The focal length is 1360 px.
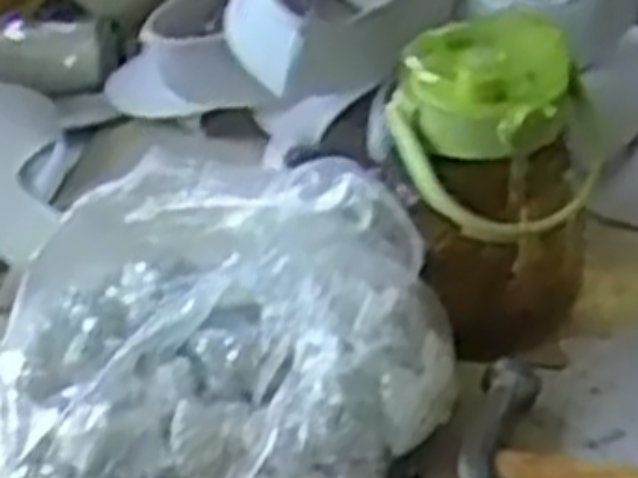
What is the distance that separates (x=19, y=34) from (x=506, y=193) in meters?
0.457

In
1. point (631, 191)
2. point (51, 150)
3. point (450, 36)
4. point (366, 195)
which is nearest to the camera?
point (366, 195)

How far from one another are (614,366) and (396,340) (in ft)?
0.445

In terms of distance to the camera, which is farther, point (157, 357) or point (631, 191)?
point (631, 191)

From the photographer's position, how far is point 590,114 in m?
0.768

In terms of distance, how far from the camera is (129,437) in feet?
2.165

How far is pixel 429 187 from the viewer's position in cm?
70.4

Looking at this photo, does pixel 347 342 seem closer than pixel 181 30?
Yes

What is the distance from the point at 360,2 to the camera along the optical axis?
850 mm

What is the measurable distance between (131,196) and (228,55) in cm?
15.8

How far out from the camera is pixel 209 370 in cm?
69.6

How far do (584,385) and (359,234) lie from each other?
159 millimetres

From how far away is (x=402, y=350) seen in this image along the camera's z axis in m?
0.686

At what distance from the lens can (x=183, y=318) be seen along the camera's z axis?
25.08 inches

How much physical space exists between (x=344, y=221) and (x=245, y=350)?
0.275 ft

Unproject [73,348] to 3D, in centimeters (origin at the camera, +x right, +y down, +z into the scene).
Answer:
(-12.6, 5.6, 69.0)

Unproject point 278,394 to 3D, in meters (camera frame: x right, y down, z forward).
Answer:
(-0.020, 0.078, 0.675)

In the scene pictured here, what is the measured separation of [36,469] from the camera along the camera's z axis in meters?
0.652

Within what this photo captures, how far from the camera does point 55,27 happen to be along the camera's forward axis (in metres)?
1.013

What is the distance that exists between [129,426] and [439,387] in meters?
0.158

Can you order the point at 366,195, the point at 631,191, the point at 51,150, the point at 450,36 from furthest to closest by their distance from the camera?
the point at 51,150 → the point at 631,191 → the point at 450,36 → the point at 366,195

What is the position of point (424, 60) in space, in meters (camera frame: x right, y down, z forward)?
(0.055, -0.093, 0.726)

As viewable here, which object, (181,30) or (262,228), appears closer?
(262,228)
